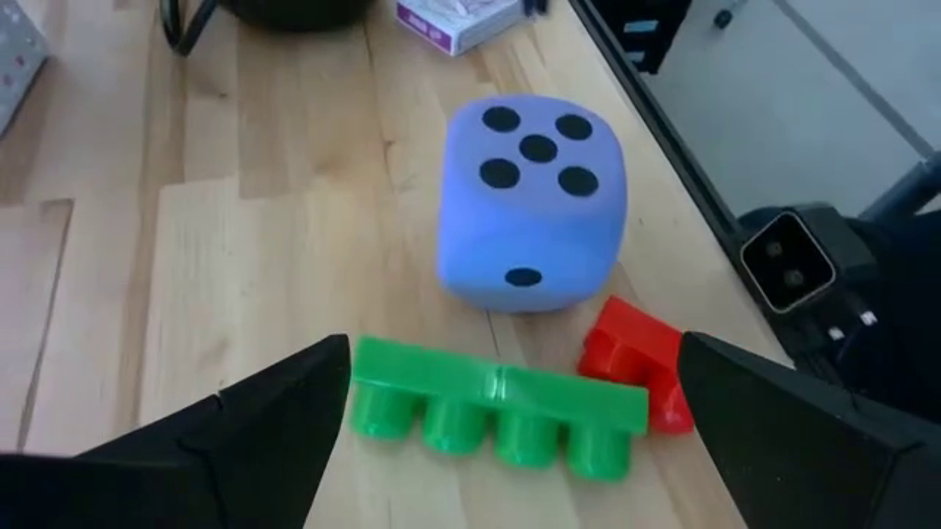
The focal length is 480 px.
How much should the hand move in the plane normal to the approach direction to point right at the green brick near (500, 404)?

0.1 centimeters to the right; 6.7 centimeters down

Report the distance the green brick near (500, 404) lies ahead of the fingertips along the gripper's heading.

About 7.2 centimeters

